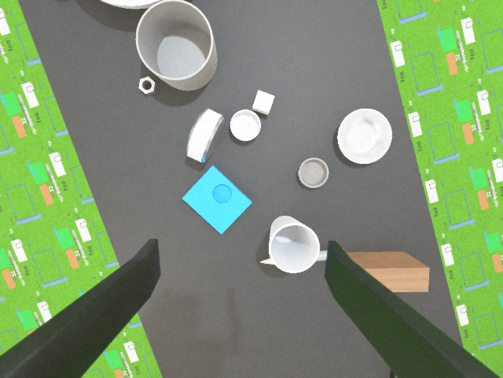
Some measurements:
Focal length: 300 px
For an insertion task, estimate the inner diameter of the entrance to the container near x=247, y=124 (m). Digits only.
0.049

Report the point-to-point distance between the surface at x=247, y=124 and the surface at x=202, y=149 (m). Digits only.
0.111

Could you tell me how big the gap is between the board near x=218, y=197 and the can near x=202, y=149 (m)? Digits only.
0.016

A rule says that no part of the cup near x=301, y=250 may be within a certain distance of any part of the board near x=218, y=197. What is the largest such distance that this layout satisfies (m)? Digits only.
0.053

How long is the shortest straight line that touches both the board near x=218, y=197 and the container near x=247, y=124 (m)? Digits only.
0.065

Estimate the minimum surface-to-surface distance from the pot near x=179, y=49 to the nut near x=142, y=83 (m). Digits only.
0.014

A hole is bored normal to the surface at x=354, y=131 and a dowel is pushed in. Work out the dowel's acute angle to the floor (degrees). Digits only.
89

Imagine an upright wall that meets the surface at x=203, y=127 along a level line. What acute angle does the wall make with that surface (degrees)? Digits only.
74

